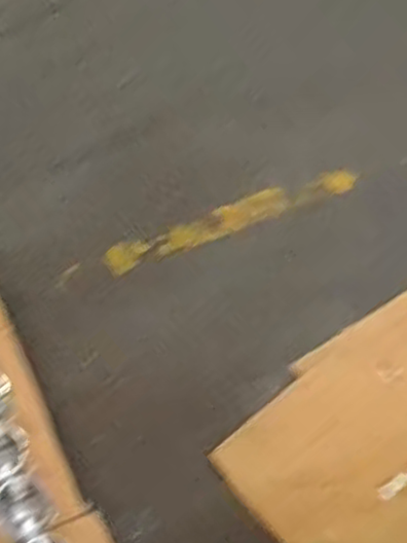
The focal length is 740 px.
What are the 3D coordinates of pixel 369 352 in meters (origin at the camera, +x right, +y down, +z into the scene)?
(0.321, 0.162, 1.472)

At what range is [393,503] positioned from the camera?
1246mm

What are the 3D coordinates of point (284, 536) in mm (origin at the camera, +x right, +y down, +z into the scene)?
(151, 493, 1342)

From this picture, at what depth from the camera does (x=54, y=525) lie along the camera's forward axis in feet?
3.770

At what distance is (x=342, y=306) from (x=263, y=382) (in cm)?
22.2

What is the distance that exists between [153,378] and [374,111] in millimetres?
1333

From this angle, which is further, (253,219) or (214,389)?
(253,219)

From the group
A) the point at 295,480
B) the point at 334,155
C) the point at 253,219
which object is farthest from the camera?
the point at 334,155

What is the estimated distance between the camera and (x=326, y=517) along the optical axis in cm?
131.9

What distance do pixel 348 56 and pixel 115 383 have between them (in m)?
1.411

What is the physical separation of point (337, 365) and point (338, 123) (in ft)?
3.830

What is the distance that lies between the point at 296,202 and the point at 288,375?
0.406 meters

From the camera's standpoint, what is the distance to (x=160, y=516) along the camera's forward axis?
1330 millimetres

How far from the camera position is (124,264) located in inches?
61.14

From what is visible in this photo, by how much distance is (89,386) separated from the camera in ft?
4.762

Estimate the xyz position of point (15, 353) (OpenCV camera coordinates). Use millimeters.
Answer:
(-353, 154, 1353)

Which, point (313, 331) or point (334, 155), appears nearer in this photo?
point (313, 331)

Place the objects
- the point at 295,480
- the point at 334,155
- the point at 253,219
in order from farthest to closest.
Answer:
the point at 334,155
the point at 253,219
the point at 295,480

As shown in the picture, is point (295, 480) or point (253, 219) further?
point (253, 219)

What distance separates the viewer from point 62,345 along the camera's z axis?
4.856 ft

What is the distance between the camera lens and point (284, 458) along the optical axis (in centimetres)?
143.5

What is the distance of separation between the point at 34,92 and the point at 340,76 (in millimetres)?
993

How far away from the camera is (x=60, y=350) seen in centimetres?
147.5
